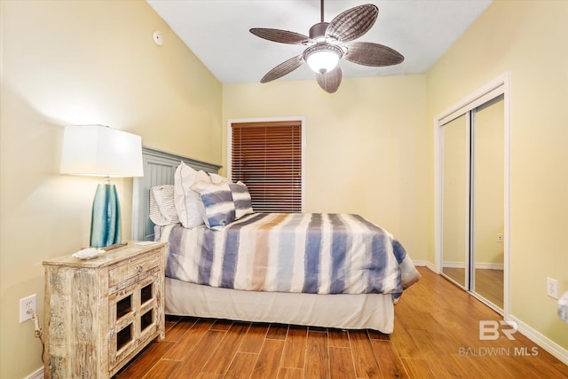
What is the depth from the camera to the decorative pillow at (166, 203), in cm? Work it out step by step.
Edge pixels: (164, 184), (164, 225)
Real size across the view ≈ 34.0 cm
Apparent size = 225 - 184 = 41 px
Focal length ≈ 260 px
Distance from the camera = focal length × real size / apparent size = 260 × 34.0 / 41 = 215.6 cm
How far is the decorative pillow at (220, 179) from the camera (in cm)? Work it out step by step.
Edge pixels: (209, 178), (232, 181)
Real size across the view ≈ 24.0 cm
Apparent size = √((232 - 209)² + (181 - 178)²) = 23 px
Distance from the camera = focal length × real size / apparent size = 260 × 24.0 / 23 = 271.3 cm
